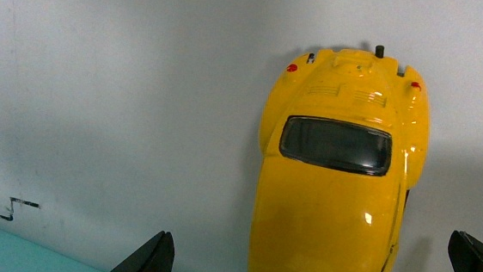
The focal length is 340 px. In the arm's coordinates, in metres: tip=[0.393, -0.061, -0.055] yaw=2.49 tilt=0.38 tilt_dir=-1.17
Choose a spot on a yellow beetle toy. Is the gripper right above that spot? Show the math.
Yellow beetle toy: at (339, 207)
Where the gripper would land: (304, 233)
Error right in the picture ≈ 0.011 m
Error up in the picture ≈ 0.018 m
Picture right, in the arm's axes = (cos(yaw), sin(yaw)) = (cos(2.49), sin(2.49)) = (-0.795, 0.606)
Picture up, in the arm's axes = (-sin(yaw), cos(yaw)) = (-0.606, -0.795)
Move = error right × picture right + error up × picture up = 0.011 × (-0.795, 0.606) + 0.018 × (-0.606, -0.795) = (-0.020, -0.008) m
Goal = tip + move = (0.393, -0.061) + (-0.020, -0.008) = (0.373, -0.069) m
Length of the move = √((-0.020)² + (-0.008)²) = 0.022 m
Lined up (within 0.02 m)? 0.022 ≥ 0.02, so no
